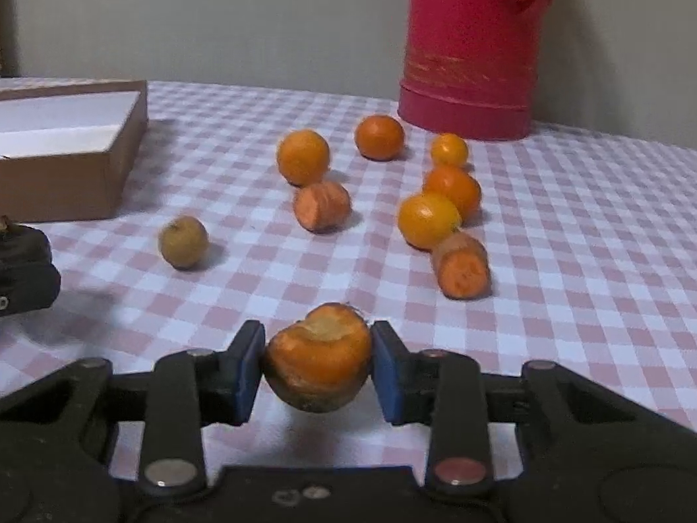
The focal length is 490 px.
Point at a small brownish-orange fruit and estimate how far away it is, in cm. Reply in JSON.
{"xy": [316, 365], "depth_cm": 12.2}
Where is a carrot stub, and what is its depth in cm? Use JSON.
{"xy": [459, 260], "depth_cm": 23.2}
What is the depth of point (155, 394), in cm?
7.8
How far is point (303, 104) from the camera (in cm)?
55.9
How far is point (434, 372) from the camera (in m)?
0.099
